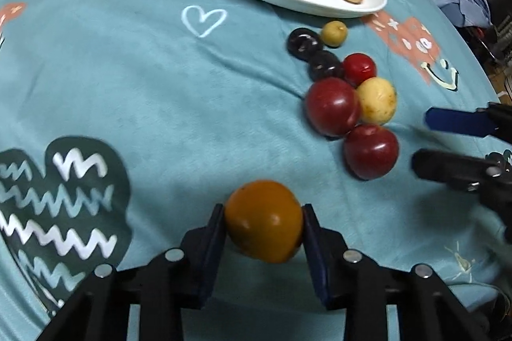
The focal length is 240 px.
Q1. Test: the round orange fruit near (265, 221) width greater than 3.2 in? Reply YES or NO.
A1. NO

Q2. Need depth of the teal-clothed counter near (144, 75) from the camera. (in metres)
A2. Looks like 0.164 m.

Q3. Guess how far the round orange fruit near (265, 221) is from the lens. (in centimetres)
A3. Depth: 9.9 cm.

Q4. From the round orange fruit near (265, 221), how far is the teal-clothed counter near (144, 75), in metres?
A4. Looks like 0.141 m.

